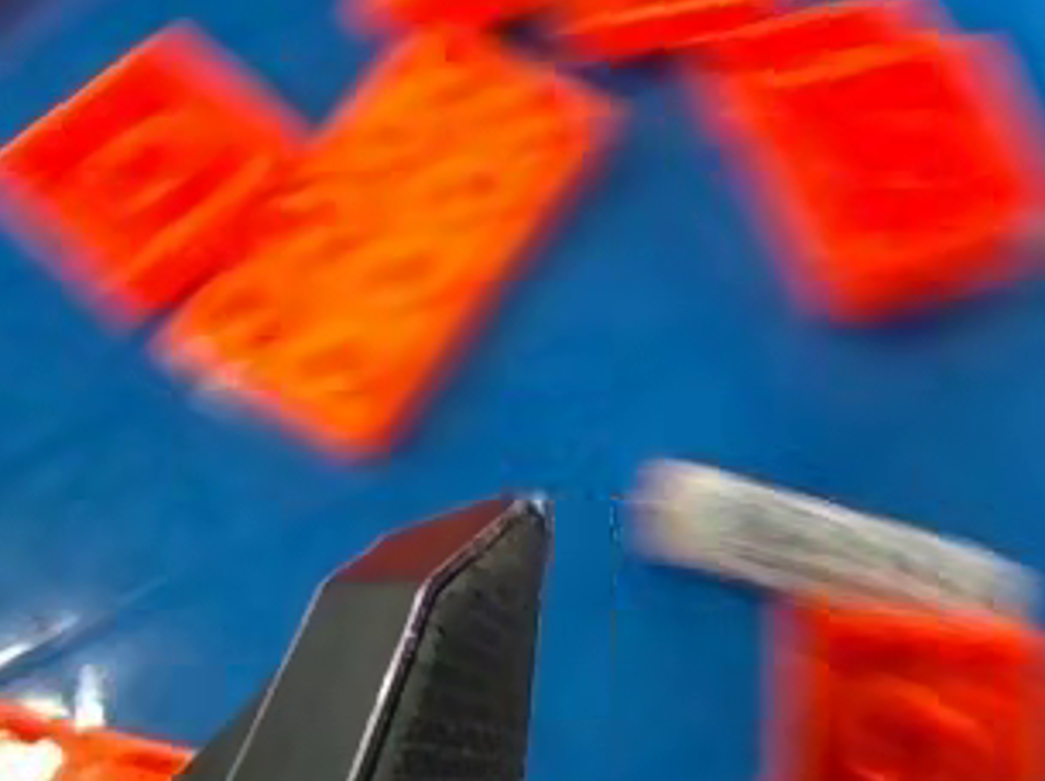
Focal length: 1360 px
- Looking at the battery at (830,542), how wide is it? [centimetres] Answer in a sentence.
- Measured across, the battery at (830,542) comes to 1.2 centimetres.
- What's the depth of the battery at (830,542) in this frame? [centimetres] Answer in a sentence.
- The battery at (830,542) appears at a camera distance of 16.8 centimetres.
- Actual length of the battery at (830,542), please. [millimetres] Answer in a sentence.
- Taking its longest dimension, the battery at (830,542) measures about 53 millimetres.
